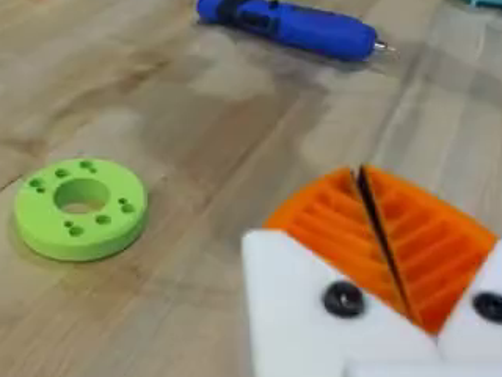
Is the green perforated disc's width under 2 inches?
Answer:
No
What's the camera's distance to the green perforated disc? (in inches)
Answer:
16.0
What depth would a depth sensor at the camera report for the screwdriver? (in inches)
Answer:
23.7
